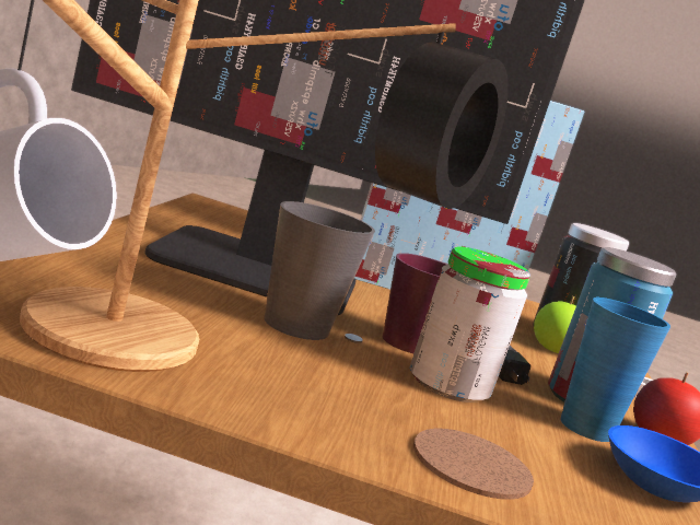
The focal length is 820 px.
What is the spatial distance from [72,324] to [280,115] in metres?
0.37

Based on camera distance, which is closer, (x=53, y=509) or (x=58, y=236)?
(x=58, y=236)

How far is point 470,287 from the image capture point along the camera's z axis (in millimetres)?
691

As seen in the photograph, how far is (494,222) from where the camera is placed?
3.288 feet

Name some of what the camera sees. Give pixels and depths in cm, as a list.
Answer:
- cup [409, 299]: 79.1 cm
- plug [515, 369]: 80.3 cm
- bowl [658, 458]: 69.5 cm

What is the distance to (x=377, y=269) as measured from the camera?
3.337ft

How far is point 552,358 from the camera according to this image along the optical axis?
93.7 cm

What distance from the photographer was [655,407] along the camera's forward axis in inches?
29.14

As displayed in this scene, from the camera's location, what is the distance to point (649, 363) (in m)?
0.71

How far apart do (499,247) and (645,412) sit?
316 millimetres

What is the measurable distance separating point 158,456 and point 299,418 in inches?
50.13

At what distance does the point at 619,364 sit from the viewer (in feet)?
2.29

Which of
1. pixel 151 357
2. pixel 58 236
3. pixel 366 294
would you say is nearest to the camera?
pixel 58 236

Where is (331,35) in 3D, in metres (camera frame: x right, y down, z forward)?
(-0.013, -0.161, 0.584)

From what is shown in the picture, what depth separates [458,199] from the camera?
0.60 meters

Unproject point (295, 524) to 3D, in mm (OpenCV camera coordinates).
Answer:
(-110, 533, 1671)

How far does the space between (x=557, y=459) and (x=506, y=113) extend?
37.4 centimetres

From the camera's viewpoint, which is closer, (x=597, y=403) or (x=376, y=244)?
(x=597, y=403)
